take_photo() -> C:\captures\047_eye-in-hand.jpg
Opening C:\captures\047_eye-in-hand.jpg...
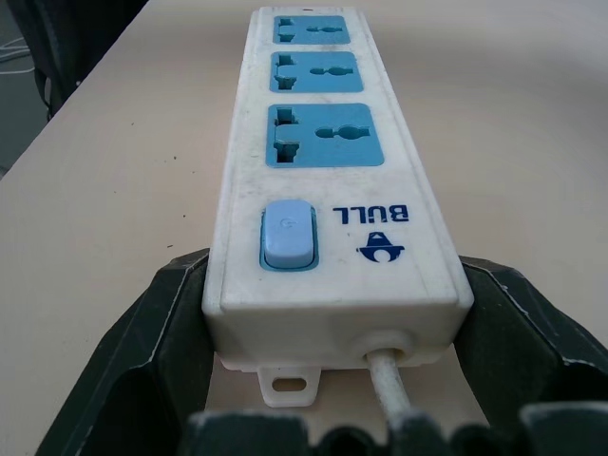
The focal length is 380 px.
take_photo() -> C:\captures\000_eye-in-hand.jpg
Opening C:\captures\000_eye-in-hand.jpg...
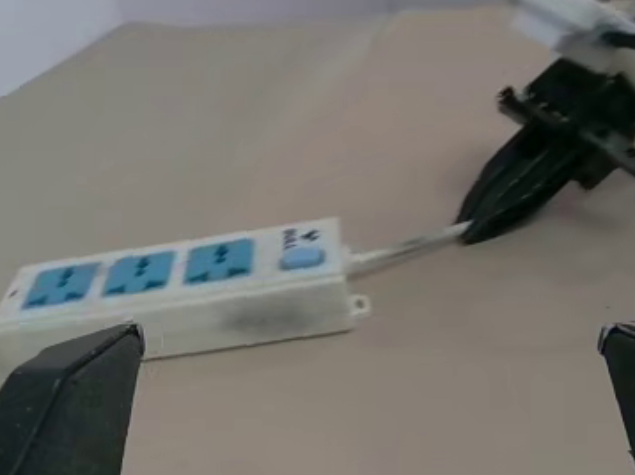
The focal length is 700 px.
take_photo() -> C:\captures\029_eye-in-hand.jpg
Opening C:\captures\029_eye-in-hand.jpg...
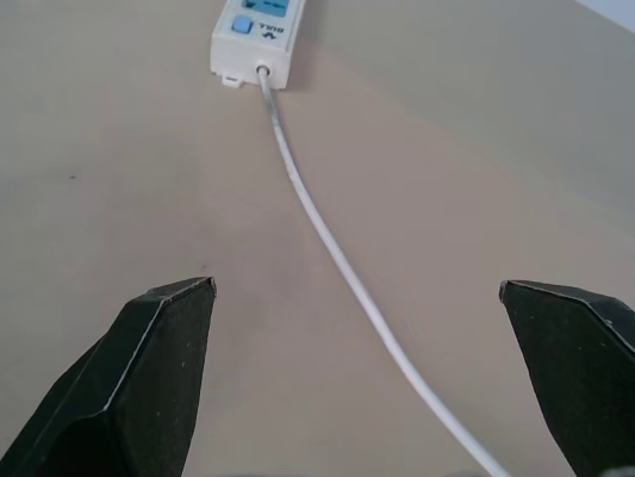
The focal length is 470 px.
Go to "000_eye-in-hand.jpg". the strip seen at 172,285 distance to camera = 324 mm
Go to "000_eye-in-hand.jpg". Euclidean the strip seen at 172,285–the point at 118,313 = 28 mm
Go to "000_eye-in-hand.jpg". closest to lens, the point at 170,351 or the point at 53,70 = the point at 170,351
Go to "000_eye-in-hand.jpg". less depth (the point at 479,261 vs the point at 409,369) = the point at 409,369
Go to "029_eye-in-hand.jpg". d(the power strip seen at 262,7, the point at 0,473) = 365 mm
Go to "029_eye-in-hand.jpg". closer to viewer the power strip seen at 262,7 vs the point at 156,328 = the point at 156,328
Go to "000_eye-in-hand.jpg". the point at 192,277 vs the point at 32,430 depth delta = 260 mm
